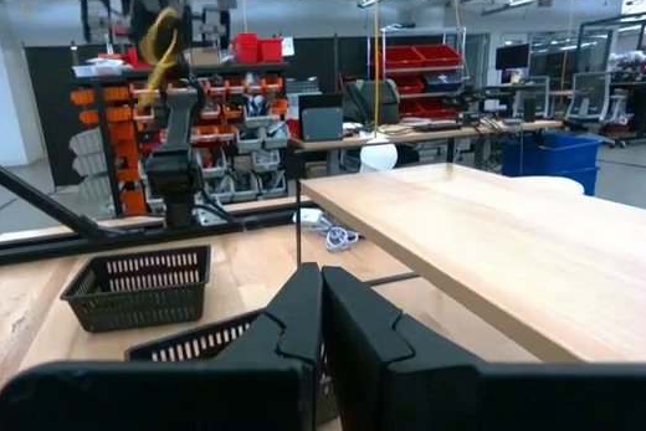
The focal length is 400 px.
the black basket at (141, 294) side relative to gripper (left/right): Left.
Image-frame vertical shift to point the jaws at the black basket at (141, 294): Down.
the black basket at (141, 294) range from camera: 0.429 metres.
